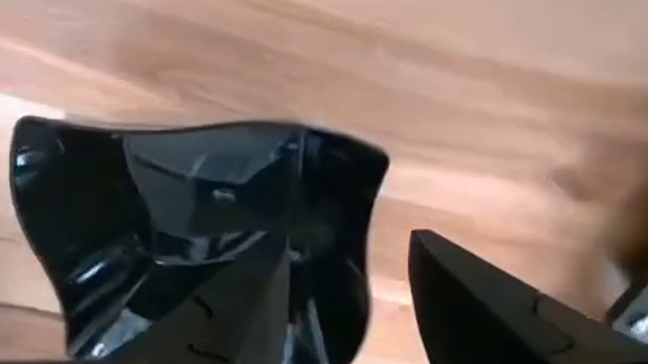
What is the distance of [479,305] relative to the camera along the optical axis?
7.3cm

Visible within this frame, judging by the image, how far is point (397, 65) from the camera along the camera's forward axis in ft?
0.461

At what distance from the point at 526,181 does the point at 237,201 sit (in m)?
0.092

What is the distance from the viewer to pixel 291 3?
0.427ft

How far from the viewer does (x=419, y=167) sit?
160 millimetres

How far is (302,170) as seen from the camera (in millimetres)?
158

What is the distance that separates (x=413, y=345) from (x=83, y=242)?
0.431 feet

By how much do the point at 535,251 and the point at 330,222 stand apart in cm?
7.4

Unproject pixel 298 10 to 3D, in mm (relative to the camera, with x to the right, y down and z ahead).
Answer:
(-7, -45, 131)

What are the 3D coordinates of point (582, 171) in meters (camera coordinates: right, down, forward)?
(0.082, -0.003, 0.163)

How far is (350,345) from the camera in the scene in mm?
201

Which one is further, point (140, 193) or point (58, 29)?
point (140, 193)

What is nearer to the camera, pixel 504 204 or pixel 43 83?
pixel 43 83

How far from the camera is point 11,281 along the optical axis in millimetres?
181

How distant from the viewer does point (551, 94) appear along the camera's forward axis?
14.8 centimetres

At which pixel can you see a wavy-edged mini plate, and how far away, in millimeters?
(190, 232), 167 millimeters

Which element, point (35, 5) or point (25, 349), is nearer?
point (35, 5)
